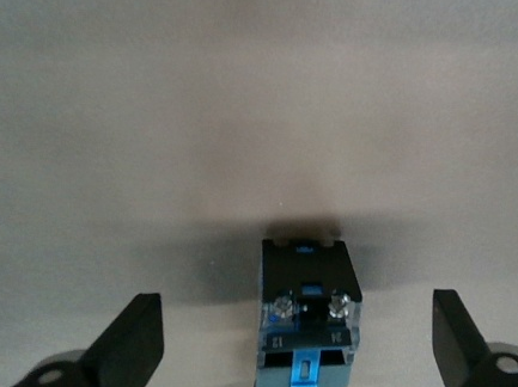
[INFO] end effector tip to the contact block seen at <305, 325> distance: 2.8 centimeters
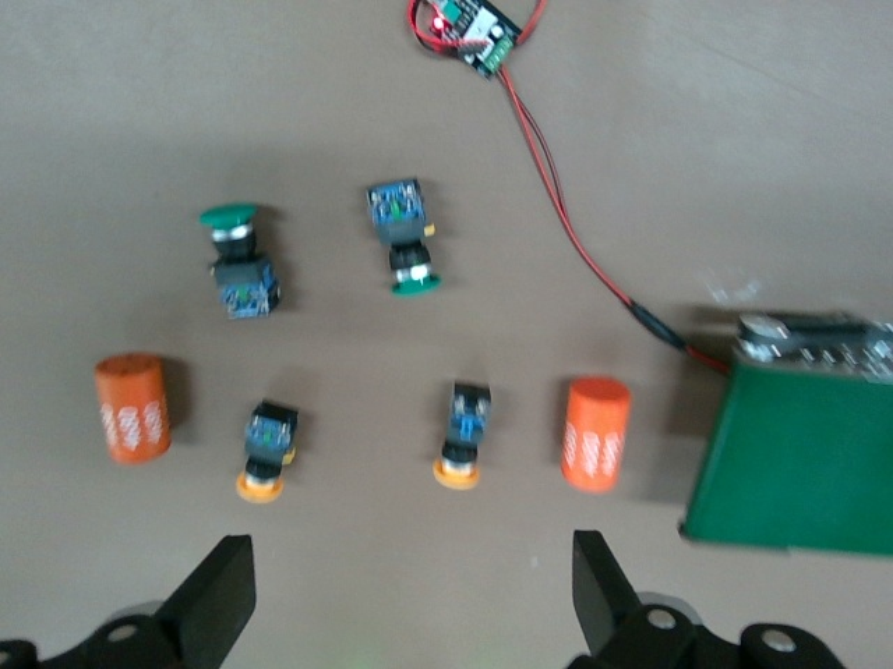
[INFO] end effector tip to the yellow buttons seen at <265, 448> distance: 31.2 centimeters
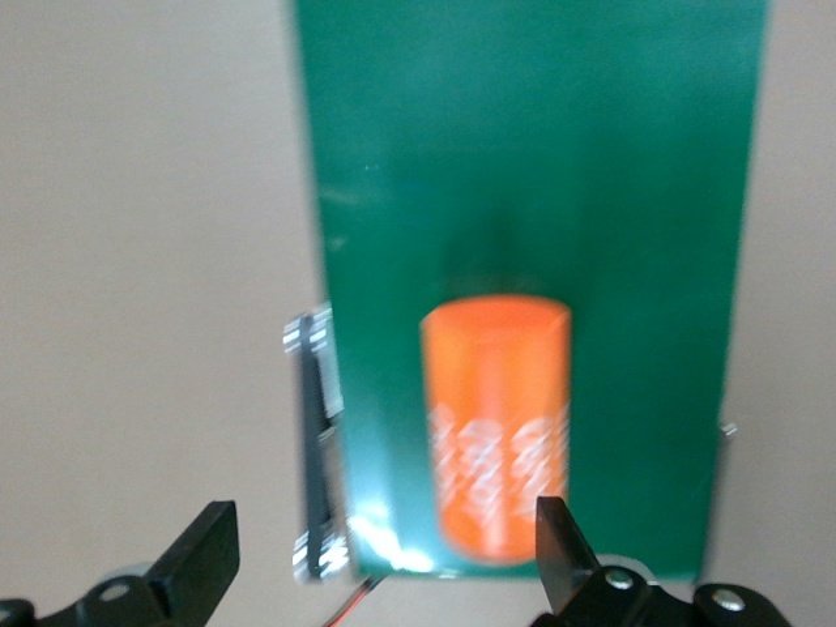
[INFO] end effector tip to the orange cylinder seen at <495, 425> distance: 4.4 centimeters
